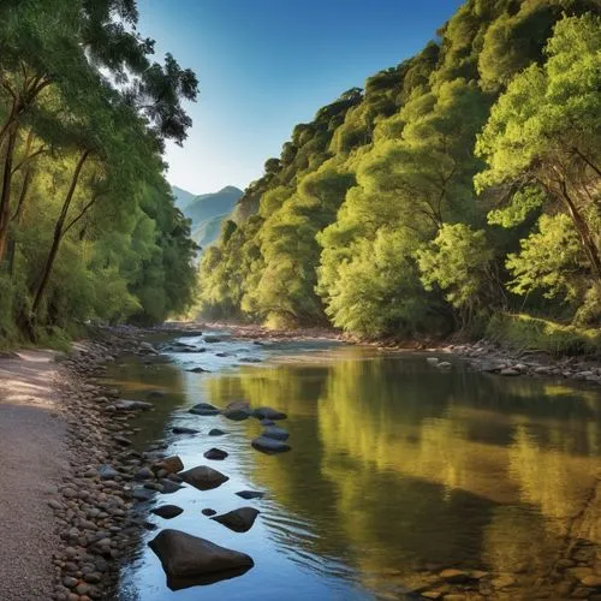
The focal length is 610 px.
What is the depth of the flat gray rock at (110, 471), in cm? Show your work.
Edges: (98, 472), (119, 472)
True size ~ 30.7 cm
Size in the image = 119 - 98 = 21 px
Depth = focal length * true size / size in the image = 610 * 30.7 / 21 = 891.8 cm
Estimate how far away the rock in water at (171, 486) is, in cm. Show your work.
Edges: (160, 487), (183, 487)
True size ~ 34.6 cm
Size in the image = 183 - 160 = 23 px
Depth = focal length * true size / size in the image = 610 * 34.6 / 23 = 917.7 cm
